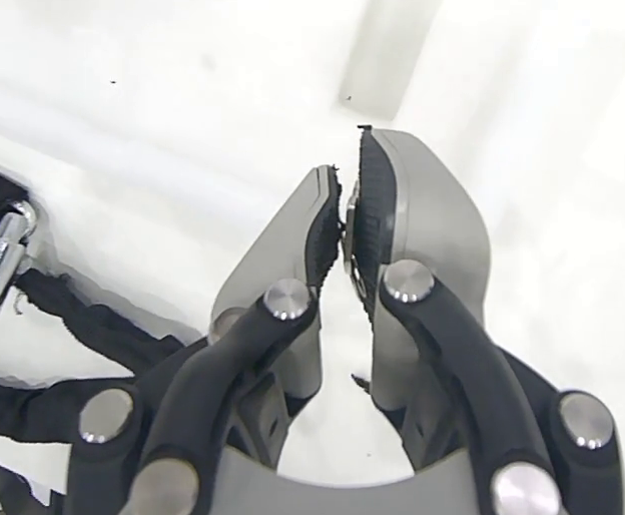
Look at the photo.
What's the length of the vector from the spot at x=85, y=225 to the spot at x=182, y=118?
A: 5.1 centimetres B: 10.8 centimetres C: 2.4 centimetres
B
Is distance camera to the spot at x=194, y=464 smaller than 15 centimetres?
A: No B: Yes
B
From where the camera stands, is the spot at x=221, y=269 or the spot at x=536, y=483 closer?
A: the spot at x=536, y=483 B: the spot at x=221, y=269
A
